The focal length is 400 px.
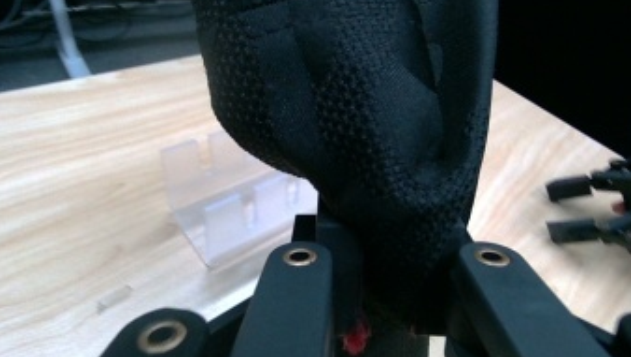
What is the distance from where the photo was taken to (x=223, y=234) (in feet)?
0.958

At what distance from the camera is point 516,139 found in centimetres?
49.7

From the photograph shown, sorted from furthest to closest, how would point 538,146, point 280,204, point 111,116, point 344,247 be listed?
1. point 538,146
2. point 111,116
3. point 280,204
4. point 344,247

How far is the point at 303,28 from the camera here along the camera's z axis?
0.237 ft

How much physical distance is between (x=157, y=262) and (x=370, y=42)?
0.279m

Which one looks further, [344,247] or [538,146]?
[538,146]

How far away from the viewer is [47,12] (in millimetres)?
1608

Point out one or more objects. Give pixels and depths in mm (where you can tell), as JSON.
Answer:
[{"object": "cap", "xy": [357, 86], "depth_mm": 72}, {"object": "clear plastic stand", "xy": [224, 199]}]

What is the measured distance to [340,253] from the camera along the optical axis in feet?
0.263

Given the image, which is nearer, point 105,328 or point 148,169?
point 105,328

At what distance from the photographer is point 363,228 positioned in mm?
81

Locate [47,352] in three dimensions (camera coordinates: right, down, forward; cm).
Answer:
(-16.3, 10.6, 25.3)

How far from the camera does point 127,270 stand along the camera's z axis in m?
0.298

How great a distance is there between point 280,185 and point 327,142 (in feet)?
0.745

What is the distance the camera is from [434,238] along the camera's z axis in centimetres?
7.8

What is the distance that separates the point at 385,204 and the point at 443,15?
1.53 inches

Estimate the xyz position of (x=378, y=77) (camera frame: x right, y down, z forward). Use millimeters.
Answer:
(11, -18, 72)

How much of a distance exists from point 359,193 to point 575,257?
386mm
